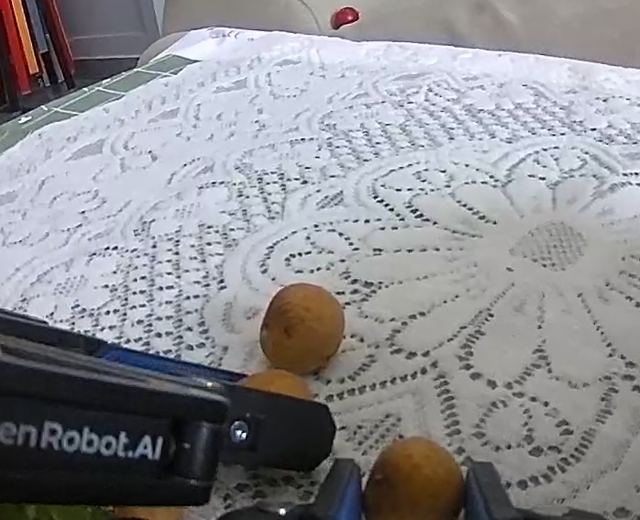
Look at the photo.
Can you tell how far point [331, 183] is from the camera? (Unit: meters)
approx. 0.34 meters

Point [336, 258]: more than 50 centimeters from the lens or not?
no

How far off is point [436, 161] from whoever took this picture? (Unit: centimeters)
approx. 35 centimeters

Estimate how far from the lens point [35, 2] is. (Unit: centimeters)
approx. 240 centimeters

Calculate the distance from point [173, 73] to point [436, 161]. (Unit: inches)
approx. 14 inches

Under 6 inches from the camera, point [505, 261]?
no

